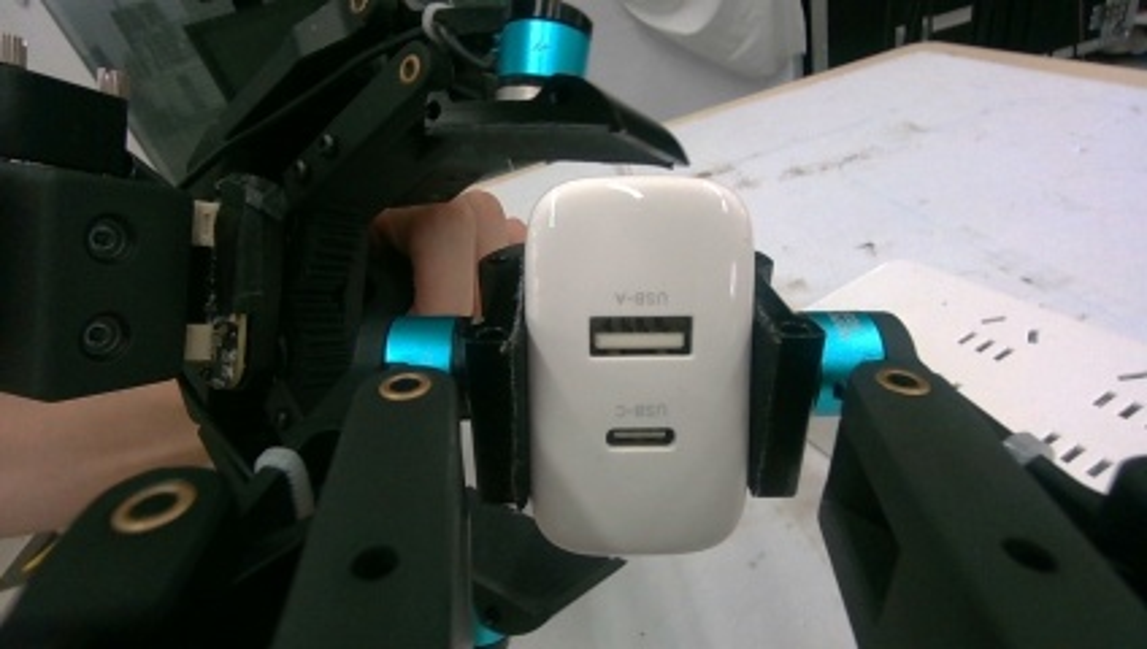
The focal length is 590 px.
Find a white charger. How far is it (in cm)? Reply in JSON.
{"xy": [639, 242], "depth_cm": 9.0}
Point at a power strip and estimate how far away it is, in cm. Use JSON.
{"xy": [1053, 374], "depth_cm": 18.4}
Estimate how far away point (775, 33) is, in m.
1.628
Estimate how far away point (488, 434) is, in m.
0.088
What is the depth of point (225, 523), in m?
0.057
